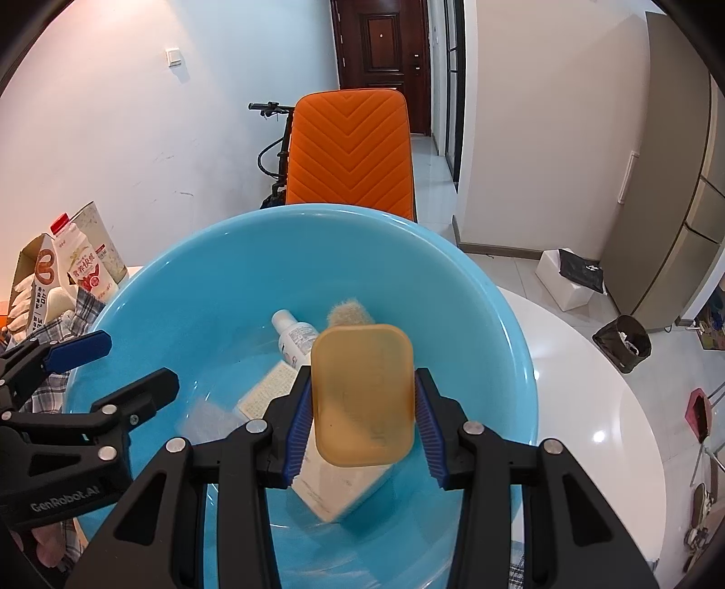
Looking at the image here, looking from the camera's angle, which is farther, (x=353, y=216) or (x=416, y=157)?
(x=416, y=157)

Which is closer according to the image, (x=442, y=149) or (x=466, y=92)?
(x=466, y=92)

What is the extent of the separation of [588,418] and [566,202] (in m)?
1.43

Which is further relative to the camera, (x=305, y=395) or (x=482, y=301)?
(x=482, y=301)

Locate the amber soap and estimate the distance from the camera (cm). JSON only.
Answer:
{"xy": [363, 394], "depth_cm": 10.5}

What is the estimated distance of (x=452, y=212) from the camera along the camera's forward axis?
182.8 cm

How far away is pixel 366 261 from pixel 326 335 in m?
0.12

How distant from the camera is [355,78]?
9.189 feet

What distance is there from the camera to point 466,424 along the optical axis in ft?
0.25

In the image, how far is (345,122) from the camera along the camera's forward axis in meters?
0.70

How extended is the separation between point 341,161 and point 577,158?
3.816ft

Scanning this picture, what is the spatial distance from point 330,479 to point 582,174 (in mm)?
1602

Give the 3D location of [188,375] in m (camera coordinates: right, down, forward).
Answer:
(-0.170, 0.071, 0.229)

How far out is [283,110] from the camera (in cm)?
109.2

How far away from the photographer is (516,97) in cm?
82.2

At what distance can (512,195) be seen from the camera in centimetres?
118.6

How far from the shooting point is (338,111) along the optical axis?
2.237 feet

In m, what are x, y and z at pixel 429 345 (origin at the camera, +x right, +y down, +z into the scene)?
(0.047, 0.029, 0.185)
